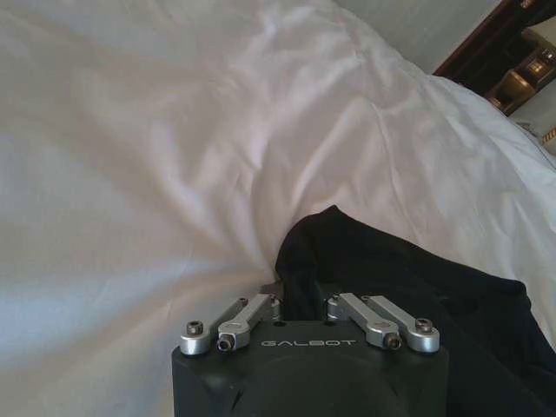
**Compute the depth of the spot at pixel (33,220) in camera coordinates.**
13.4 cm

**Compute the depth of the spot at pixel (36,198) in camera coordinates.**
14.1 cm

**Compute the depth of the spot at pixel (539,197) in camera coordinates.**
89.1 cm

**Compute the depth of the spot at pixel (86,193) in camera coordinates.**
15.6 cm

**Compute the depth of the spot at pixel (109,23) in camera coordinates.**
25.3 cm

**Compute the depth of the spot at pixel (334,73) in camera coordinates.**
50.1 cm

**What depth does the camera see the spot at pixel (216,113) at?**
28.3 cm

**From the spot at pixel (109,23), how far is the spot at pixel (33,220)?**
18.9 cm

